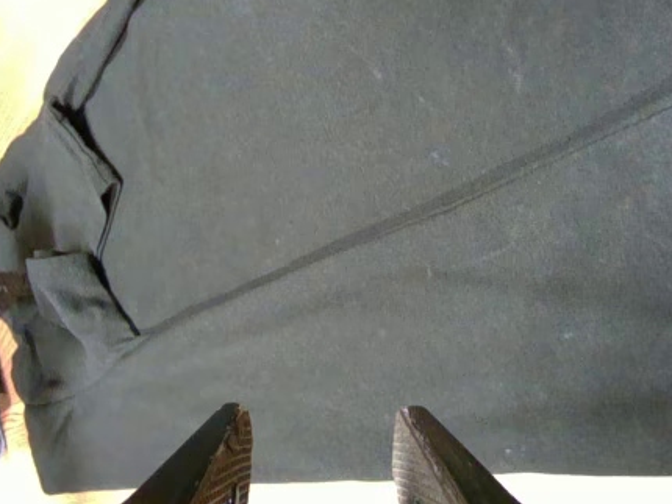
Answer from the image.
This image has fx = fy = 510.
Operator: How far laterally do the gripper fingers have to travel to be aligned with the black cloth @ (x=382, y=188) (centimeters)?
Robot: 2.8 centimeters right
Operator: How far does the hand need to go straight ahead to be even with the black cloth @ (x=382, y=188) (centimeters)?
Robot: 15.9 centimeters
